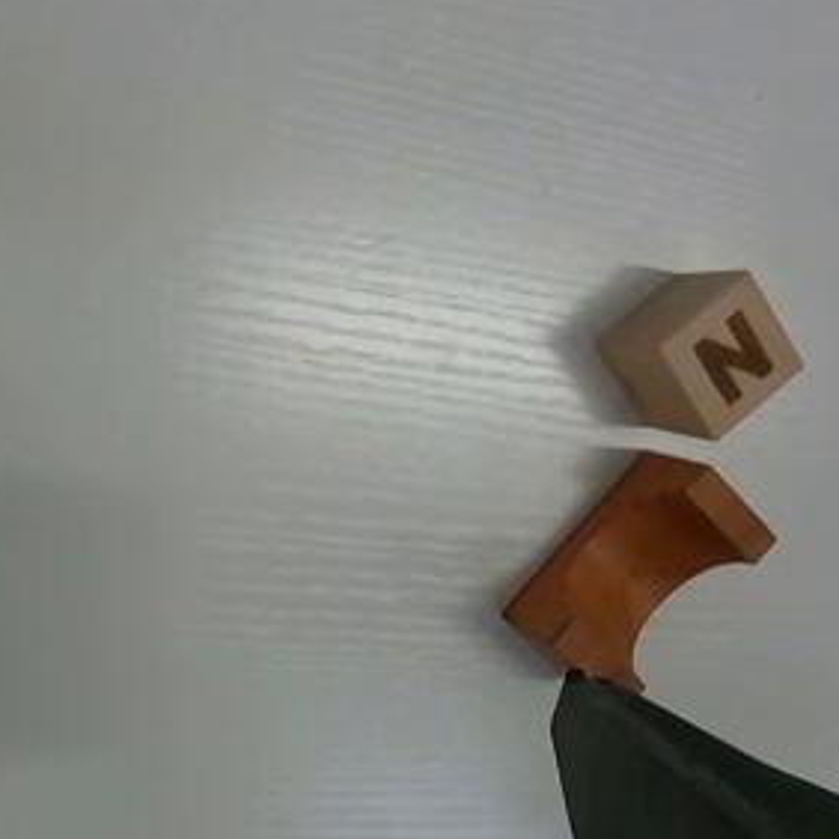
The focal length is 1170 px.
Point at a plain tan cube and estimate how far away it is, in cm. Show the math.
Pixel: (703, 352)
Endpoints: (633, 398), (769, 307)
Apparent size = sqrt((769 - 633)^2 + (398 - 307)^2) = 164 px
Real size: about 3.8 cm
Depth = focal length * real size / apparent size = 1170 * 3.8 / 164 = 27.1 cm
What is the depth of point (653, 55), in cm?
28.8
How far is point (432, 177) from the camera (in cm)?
28.4
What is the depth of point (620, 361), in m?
0.297
